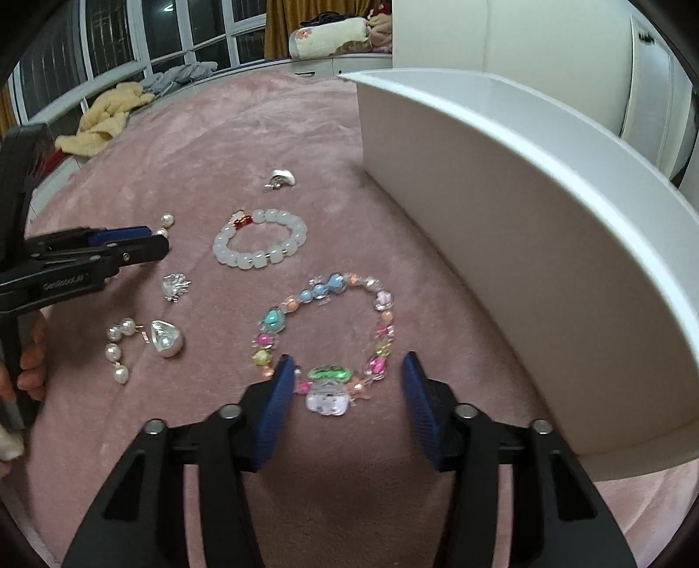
how much farther the heart pendant at (x=166, y=338) is than the white box at (x=524, y=218) (centimeters): 4.3
the spot at (x=318, y=102) depth from viewpoint (centimeters): 35.6
the spot at (x=367, y=347) depth from viewpoint (centimeters): 12.9
depth at the spot at (x=298, y=461) (centimeters): 9.7
the spot at (x=359, y=226) camera depth (centimeters): 18.1
depth at the spot at (x=272, y=497) (centimeters): 8.7
the heart pendant at (x=166, y=338) to the white box at (x=524, y=218) dist (centimeters): 18.2
est. distance the spot at (x=457, y=341) to the spot at (x=359, y=226) (centimeters): 10.0
